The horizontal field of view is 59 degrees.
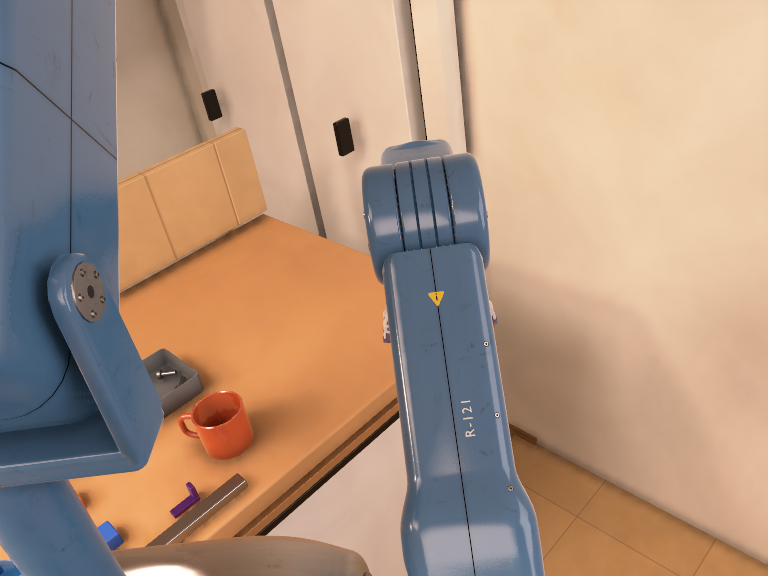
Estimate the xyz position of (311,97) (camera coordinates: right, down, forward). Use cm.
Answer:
(-21.7, -56.9, 201.8)

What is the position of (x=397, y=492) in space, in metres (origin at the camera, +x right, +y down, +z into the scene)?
(0.033, 0.496, 1.637)

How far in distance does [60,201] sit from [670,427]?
71.31 inches

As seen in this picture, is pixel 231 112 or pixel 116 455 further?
pixel 231 112

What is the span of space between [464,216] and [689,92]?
3.441ft

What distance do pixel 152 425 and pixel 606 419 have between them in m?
1.841

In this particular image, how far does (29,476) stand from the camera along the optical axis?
12.29 inches

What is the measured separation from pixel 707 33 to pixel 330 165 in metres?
1.167

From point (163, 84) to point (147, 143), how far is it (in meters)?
0.240

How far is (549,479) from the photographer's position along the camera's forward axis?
7.041 feet

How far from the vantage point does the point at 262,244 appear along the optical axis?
1.777 meters

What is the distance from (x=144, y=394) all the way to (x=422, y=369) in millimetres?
210

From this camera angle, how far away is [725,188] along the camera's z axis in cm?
137.3

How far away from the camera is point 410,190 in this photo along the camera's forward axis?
0.498 meters

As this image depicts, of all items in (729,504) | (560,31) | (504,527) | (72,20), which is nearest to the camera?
(72,20)

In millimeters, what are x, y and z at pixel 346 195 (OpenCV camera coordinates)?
(-119, -294, 2147)

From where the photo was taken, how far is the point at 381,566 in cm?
169.0

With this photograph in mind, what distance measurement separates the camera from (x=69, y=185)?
308 millimetres

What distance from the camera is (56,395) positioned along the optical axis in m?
0.288

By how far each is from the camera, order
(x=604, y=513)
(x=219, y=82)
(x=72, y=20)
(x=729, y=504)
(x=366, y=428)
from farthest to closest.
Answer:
(x=219, y=82) > (x=604, y=513) > (x=729, y=504) > (x=366, y=428) > (x=72, y=20)

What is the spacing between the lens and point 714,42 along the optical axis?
1248mm

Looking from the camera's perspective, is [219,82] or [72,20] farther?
[219,82]
